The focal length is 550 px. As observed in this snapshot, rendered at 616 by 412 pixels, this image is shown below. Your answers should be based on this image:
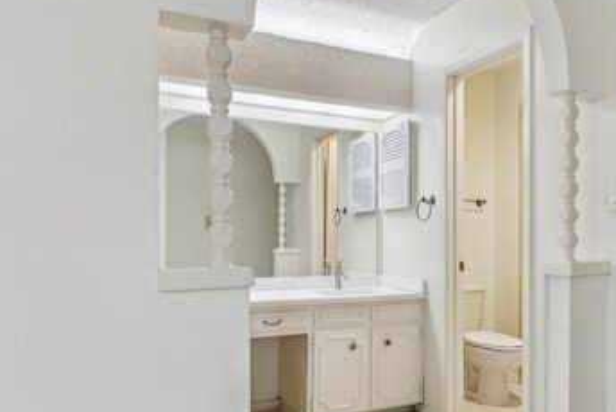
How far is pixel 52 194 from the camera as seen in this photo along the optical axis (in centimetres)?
132

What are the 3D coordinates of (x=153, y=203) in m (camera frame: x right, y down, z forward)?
(-0.37, 0.00, 1.41)

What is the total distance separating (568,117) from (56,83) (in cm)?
168

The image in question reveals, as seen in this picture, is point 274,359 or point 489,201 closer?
point 274,359

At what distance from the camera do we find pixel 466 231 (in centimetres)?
412

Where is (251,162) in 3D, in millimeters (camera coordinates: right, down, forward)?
(-328, -260, 3463)

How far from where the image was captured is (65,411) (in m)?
1.30

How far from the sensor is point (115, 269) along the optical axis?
1.36 meters

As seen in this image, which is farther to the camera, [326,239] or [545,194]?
[326,239]

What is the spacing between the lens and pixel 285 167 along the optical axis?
3532 millimetres

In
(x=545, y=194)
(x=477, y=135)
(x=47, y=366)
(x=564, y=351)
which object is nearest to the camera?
(x=47, y=366)

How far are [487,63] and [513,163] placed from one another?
57.6 inches

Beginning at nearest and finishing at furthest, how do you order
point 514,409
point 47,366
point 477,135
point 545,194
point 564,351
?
point 47,366, point 564,351, point 545,194, point 514,409, point 477,135

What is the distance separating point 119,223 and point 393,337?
2205 mm

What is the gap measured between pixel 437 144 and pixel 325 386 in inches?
60.6

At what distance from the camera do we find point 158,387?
1.37m

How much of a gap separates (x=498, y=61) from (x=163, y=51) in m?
1.73

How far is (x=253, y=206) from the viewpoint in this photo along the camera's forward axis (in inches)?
136

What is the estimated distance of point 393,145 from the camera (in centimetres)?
355

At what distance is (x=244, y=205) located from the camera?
135 inches

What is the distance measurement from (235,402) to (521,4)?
7.37ft

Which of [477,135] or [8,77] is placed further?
[477,135]

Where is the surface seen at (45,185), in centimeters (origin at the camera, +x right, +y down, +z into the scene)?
(-58, -4, 132)
